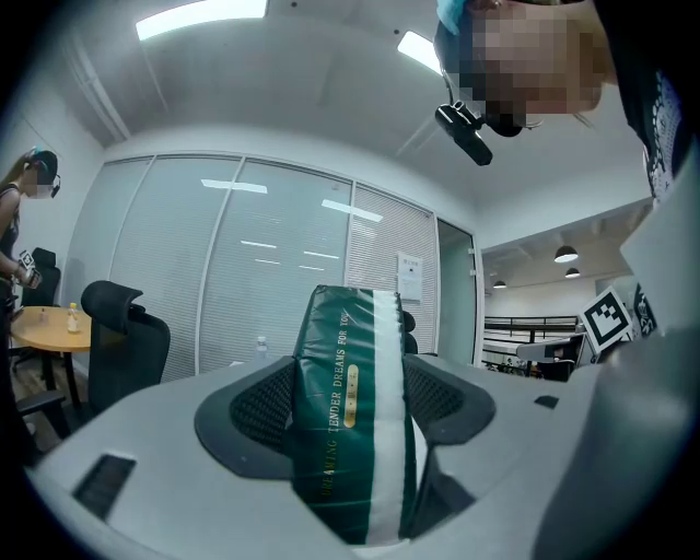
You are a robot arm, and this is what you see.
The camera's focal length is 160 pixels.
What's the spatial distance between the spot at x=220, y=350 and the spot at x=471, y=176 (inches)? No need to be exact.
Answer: About 169 in.
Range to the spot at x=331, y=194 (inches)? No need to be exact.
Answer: About 58 in.
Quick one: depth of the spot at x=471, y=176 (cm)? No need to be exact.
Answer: About 235 cm.
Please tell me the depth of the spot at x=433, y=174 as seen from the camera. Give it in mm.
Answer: About 2061 mm.
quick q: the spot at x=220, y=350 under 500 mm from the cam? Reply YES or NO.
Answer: NO.
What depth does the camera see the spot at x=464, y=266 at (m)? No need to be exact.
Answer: About 2.12 m.
